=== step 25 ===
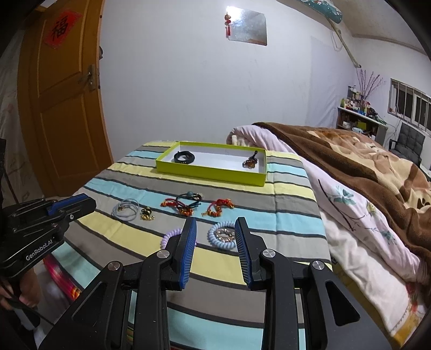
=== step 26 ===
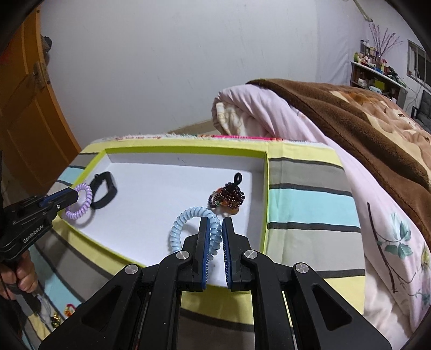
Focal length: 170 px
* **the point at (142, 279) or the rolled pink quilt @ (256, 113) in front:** point at (142, 279)
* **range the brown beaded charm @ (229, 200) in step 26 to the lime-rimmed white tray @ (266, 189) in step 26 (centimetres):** 3.8
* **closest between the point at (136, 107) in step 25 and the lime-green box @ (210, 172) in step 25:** lime-green box @ (210, 172) in step 25
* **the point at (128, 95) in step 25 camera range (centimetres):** 110.8
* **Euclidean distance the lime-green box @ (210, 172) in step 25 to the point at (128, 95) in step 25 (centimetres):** 122.1
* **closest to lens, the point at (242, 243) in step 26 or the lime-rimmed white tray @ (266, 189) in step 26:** point at (242, 243) in step 26
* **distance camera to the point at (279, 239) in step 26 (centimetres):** 14.3
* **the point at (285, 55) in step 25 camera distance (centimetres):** 120.9
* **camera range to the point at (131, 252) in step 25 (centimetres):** 21.7
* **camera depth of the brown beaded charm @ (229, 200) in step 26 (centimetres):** 16.0
